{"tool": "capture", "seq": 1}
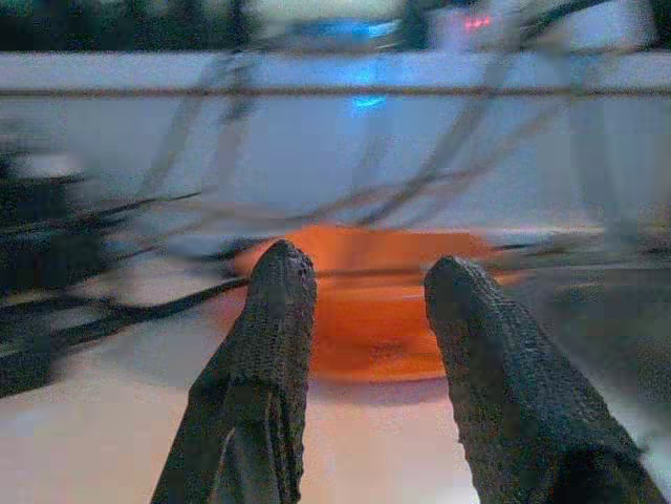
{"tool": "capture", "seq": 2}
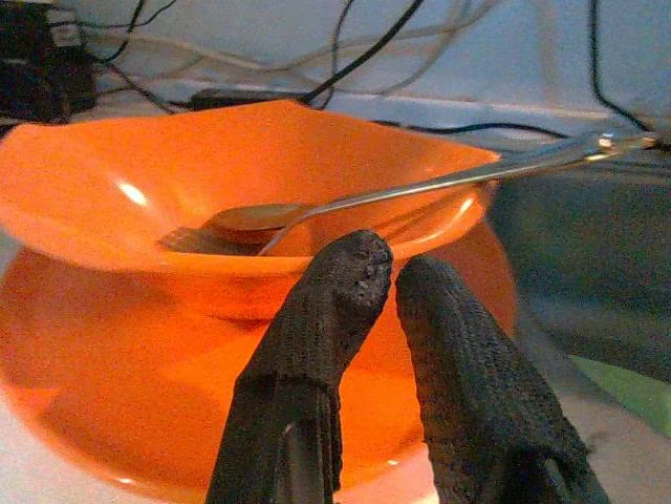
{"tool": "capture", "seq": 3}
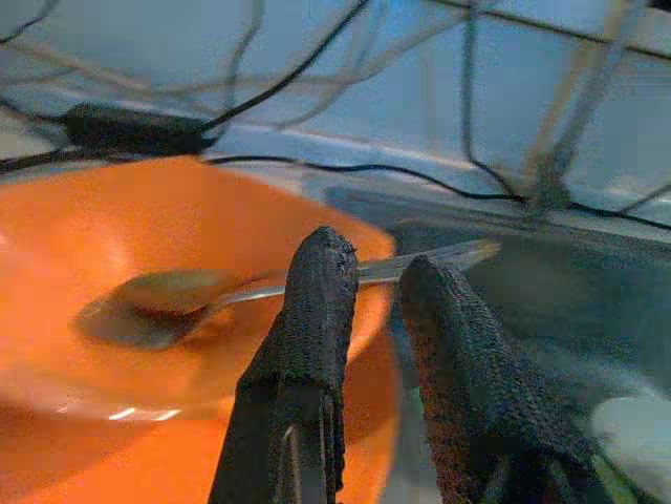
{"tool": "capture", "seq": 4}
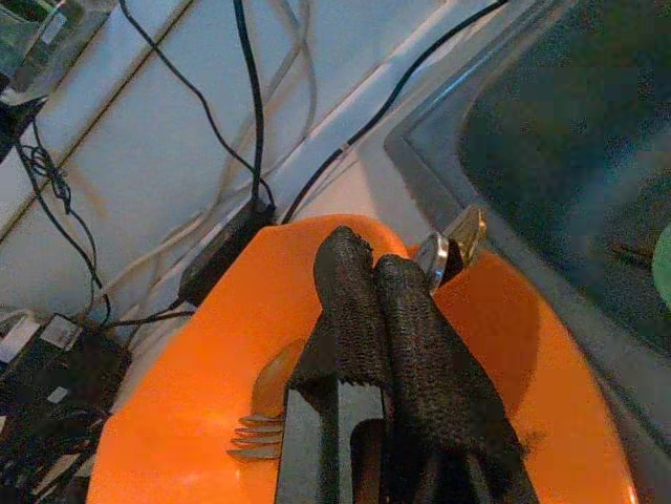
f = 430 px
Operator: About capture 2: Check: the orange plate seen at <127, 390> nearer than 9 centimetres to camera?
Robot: No
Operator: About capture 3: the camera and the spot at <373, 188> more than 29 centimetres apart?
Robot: Yes
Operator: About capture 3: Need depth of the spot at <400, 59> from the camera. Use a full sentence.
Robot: Looking through the camera, the spot at <400, 59> is about 45.6 centimetres away.
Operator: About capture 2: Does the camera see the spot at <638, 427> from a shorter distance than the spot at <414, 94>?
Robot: Yes
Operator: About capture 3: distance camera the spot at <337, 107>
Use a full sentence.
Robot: The camera is separated from the spot at <337, 107> by 48.9 centimetres.
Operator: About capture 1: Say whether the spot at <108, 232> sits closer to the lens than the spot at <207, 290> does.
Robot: No
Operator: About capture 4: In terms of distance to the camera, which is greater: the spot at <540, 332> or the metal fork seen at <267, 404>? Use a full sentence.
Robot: Looking at the spot at <540, 332> and the metal fork seen at <267, 404>, the one further back is the metal fork seen at <267, 404>.
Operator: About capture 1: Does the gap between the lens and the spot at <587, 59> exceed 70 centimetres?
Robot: No
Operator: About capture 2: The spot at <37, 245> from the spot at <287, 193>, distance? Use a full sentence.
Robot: A string stretched from the spot at <37, 245> to the spot at <287, 193> would measure 14.8 centimetres.
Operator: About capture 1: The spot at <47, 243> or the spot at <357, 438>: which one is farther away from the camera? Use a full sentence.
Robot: Of the two, the spot at <47, 243> and the spot at <357, 438>, the farther is the spot at <47, 243>.
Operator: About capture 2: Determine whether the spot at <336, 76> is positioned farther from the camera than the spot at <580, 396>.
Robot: Yes
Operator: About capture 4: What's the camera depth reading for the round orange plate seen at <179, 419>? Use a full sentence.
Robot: In camera coordinates, the round orange plate seen at <179, 419> has a depth of 24.6 centimetres.
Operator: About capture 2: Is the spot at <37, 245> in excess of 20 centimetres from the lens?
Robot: No
